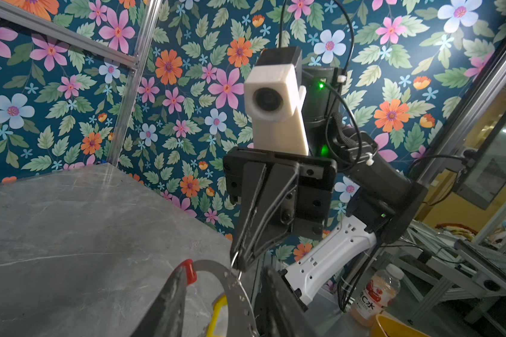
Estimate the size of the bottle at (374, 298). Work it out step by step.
True size ~ 19.8 cm
Endpoints: (357, 321), (398, 268)
Apparent size = sqrt((398 - 357)**2 + (321 - 268)**2) = 67 px
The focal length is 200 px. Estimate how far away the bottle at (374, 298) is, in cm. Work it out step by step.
Distance from the camera = focal length * true size / apparent size = 200 * 19.8 / 67 = 59.1 cm
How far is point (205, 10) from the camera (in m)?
0.70
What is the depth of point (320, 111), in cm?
23.4
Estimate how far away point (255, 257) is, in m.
0.14
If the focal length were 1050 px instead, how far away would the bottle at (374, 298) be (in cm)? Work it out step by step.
Distance from the camera = focal length * true size / apparent size = 1050 * 19.8 / 67 = 310.3 cm
